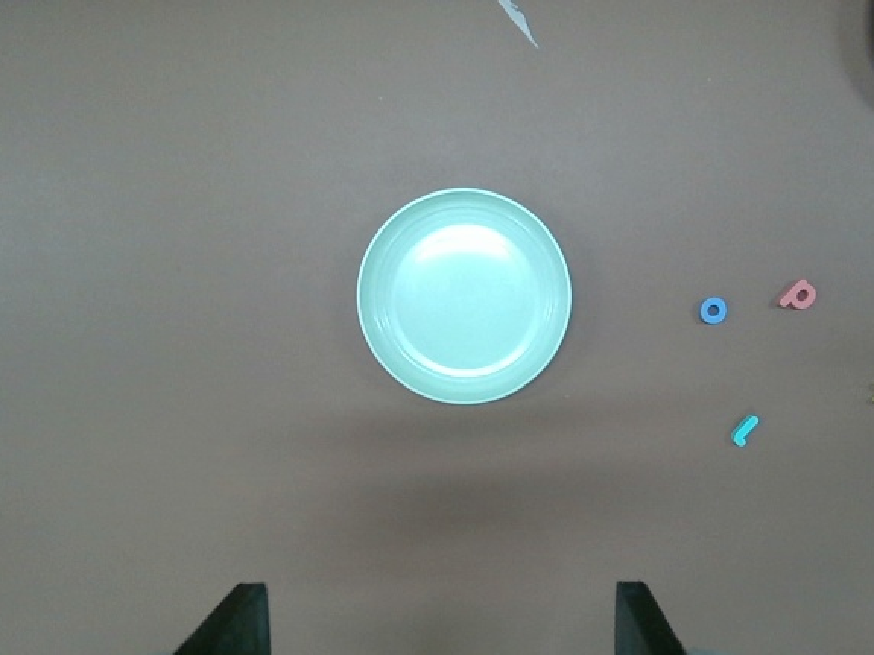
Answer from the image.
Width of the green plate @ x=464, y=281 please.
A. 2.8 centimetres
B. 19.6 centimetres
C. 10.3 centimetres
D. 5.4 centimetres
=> B. 19.6 centimetres
